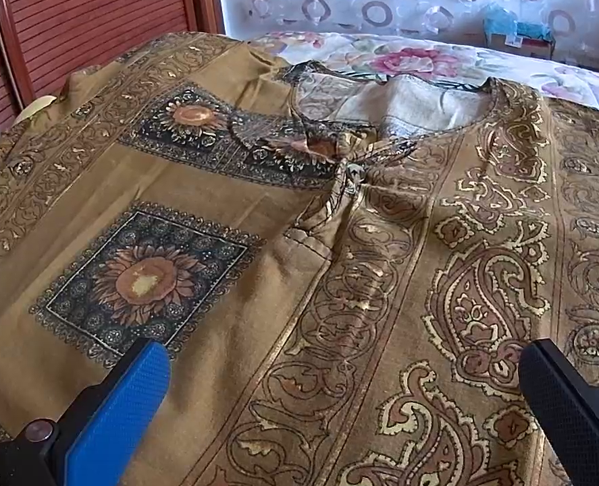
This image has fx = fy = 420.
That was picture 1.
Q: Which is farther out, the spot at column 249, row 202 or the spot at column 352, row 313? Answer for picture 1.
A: The spot at column 249, row 202
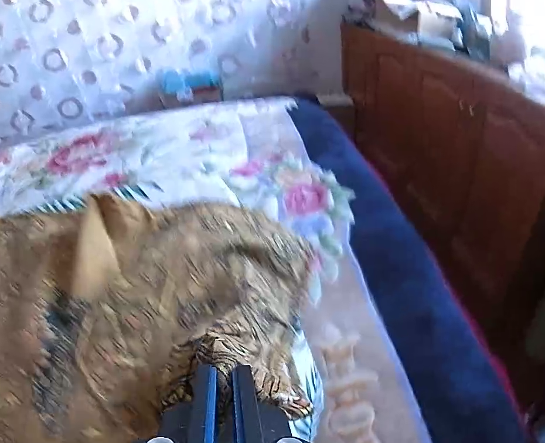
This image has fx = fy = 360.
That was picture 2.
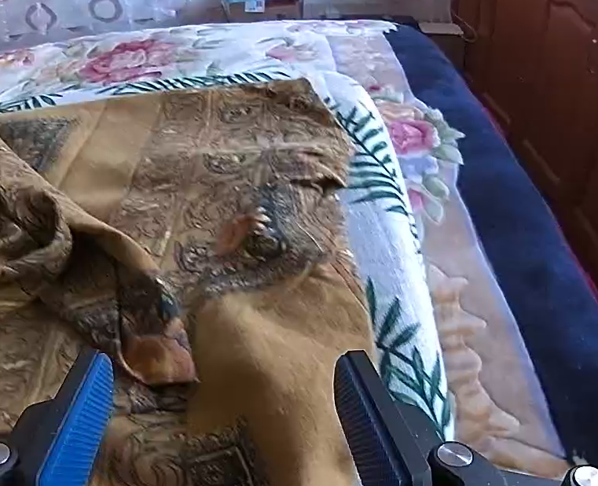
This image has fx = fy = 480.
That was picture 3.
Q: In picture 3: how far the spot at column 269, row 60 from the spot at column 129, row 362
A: Approximately 109.0 centimetres
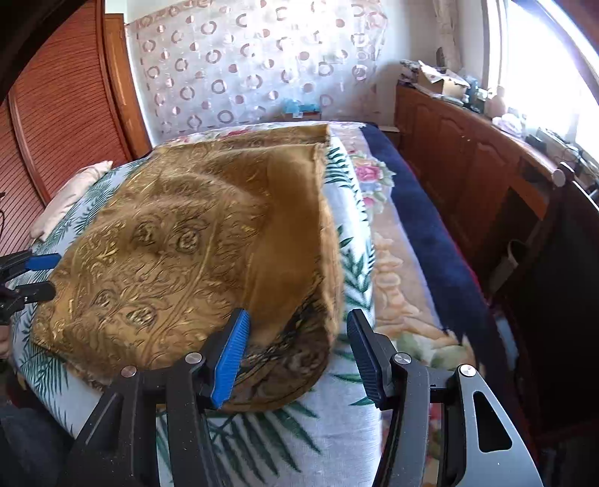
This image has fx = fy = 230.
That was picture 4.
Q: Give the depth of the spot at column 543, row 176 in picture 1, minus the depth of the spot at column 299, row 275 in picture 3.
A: 3.4 centimetres
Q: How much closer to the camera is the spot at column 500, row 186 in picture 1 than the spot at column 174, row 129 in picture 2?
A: 87.2 centimetres
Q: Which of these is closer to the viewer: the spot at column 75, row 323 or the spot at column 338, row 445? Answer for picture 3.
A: The spot at column 338, row 445
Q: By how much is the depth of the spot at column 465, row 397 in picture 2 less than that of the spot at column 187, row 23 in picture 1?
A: 86.1 centimetres
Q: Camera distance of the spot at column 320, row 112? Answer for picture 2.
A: Approximately 116.8 centimetres
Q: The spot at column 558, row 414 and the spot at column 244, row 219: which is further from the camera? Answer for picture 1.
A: The spot at column 244, row 219
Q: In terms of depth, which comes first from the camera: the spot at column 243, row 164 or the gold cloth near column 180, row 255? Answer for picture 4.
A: The gold cloth near column 180, row 255
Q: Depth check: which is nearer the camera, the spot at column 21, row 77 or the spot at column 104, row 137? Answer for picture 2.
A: The spot at column 104, row 137
